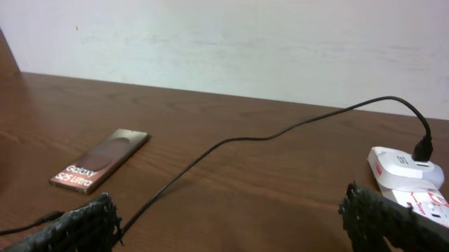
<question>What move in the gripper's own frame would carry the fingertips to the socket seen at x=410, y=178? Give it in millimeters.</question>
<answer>Right by 233 millimeters / down by 106 millimeters / forward by 158 millimeters.</answer>
